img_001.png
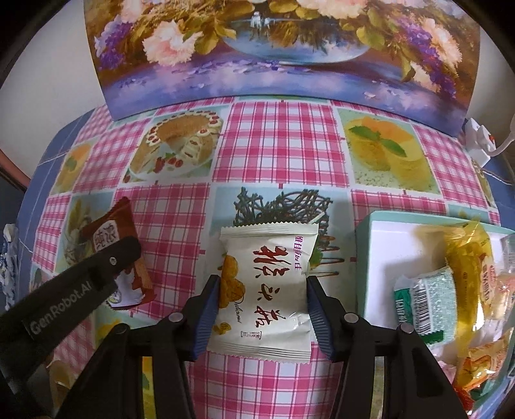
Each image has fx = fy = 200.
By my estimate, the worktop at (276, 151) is 178 millimeters from the camera.
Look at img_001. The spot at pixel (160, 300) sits 140 millimeters from the camera.
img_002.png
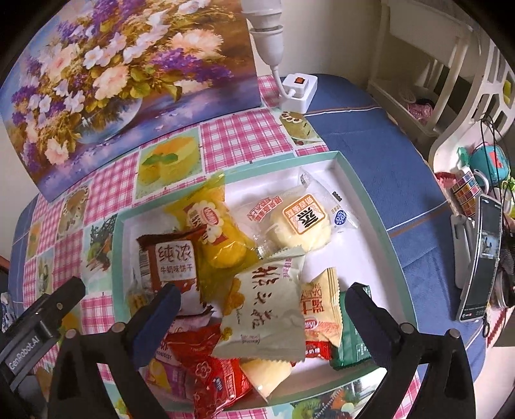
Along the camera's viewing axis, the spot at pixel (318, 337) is 131 millimeters out.
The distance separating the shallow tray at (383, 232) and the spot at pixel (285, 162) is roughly 131 millimeters.
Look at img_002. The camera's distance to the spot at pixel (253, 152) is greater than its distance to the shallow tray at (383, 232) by 86 millimeters.
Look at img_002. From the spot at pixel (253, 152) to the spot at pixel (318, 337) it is 233 millimeters.
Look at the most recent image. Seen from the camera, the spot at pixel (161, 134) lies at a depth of 299 millimeters.
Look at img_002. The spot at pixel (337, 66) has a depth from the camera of 339 millimeters.
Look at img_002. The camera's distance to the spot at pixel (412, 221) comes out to 201 millimeters.
